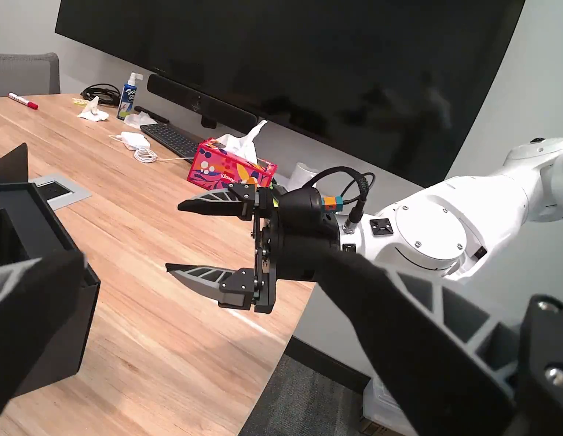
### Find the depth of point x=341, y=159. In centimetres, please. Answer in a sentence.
The estimated depth of point x=341, y=159 from the camera is 133.7 cm.

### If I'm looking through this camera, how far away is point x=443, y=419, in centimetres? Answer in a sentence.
The estimated depth of point x=443, y=419 from the camera is 7.6 cm.

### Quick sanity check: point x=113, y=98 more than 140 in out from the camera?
No

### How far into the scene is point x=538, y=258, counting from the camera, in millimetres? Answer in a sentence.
The estimated depth of point x=538, y=258 from the camera is 1283 mm.

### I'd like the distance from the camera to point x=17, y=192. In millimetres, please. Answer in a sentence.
Point x=17, y=192 sits 408 mm from the camera.

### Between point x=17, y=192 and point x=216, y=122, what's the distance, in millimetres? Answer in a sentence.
Point x=17, y=192 and point x=216, y=122 are 1037 mm apart.

